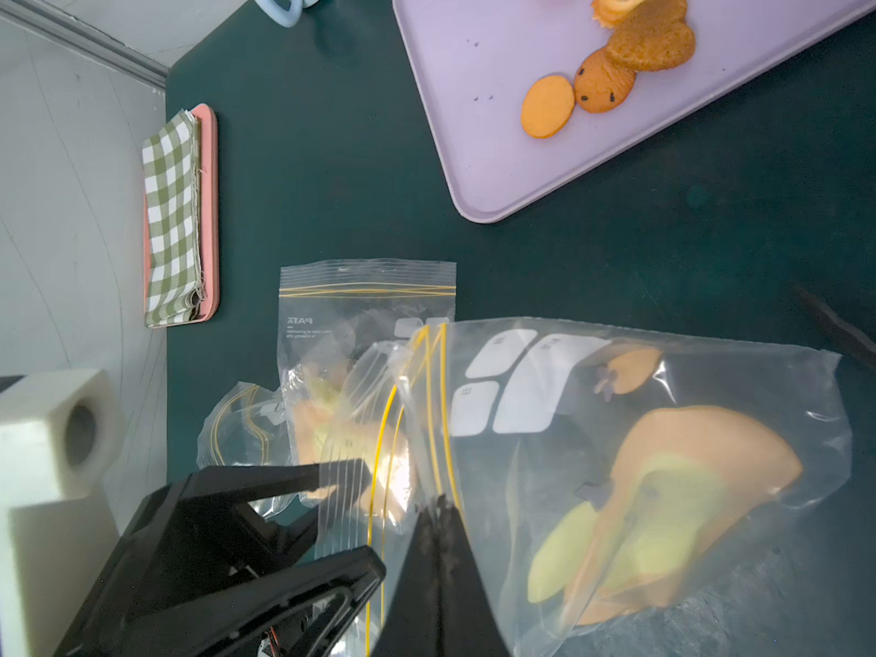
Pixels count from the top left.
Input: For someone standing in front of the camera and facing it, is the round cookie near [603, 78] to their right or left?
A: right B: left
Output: B
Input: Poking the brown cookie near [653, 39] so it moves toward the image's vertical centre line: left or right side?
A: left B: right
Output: B
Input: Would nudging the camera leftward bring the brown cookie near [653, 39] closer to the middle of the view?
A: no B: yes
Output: A
